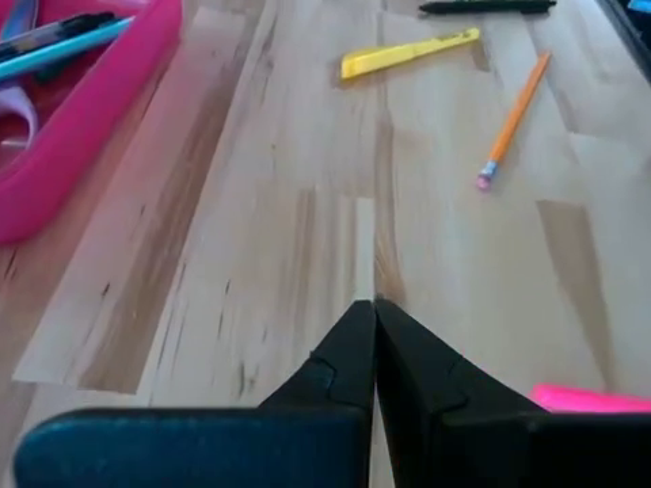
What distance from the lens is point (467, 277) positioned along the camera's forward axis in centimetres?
22.3

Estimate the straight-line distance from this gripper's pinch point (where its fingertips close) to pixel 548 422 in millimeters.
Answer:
74

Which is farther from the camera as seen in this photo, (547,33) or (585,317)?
(547,33)

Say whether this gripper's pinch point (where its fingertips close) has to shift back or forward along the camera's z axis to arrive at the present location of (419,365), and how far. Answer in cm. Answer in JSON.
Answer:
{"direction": "back", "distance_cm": 3.8}

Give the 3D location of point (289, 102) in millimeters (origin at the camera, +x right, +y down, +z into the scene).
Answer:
(-23, -91, 283)

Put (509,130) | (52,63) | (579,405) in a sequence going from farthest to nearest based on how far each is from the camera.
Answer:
(509,130) → (52,63) → (579,405)

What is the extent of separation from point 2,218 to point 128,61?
0.114 m

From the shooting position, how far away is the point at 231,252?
0.697 feet

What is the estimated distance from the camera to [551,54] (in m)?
0.375

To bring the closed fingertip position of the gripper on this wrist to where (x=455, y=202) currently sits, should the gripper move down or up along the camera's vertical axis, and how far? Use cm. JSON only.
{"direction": "up", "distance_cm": 4.4}

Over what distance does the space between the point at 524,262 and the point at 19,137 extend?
274 millimetres

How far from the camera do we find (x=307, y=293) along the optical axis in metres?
0.205

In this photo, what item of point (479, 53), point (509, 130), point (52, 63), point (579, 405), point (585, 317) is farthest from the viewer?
point (479, 53)

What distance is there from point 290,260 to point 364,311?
119 millimetres

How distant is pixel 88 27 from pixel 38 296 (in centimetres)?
17.3

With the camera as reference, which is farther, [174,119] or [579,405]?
[174,119]

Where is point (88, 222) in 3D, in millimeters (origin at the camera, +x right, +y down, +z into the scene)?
(-112, -10, 211)

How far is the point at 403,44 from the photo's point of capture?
34.6 cm

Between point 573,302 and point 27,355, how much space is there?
0.250 meters

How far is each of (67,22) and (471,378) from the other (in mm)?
307

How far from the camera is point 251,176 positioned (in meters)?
0.242

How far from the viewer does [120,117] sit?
0.832ft

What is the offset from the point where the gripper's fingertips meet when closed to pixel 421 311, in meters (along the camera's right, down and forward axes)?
(0.032, 0.012, 0.099)

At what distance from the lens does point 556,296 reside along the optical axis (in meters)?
0.224

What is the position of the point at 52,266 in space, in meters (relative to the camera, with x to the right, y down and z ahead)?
(-0.120, 0.010, 0.195)

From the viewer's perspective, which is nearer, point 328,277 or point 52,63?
point 328,277

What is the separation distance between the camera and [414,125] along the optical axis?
28.9cm
